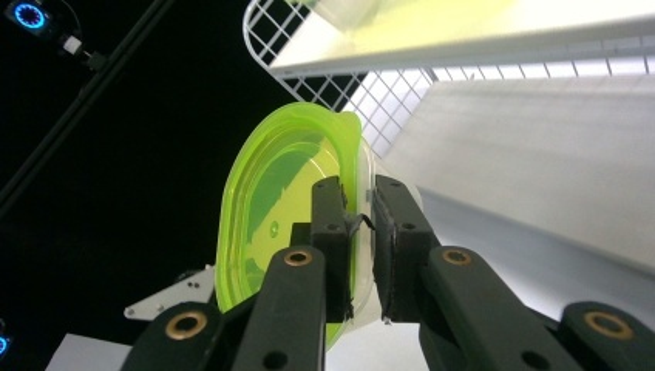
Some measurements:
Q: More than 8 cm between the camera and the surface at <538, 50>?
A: yes
